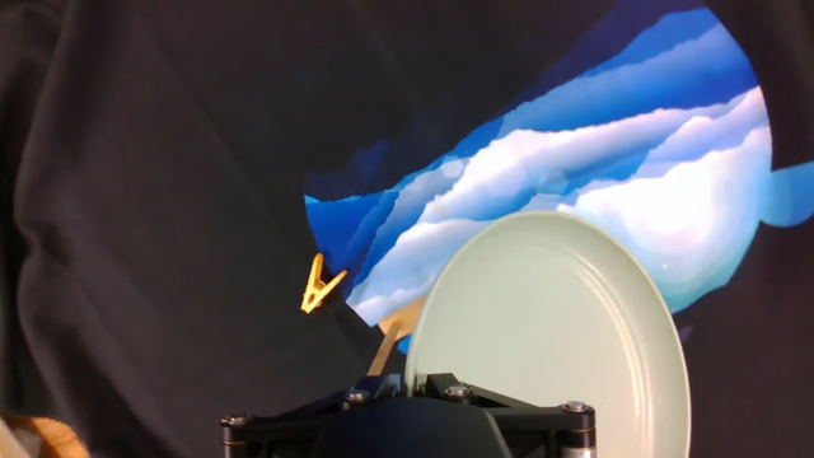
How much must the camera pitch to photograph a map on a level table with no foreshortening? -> Roughly 21°
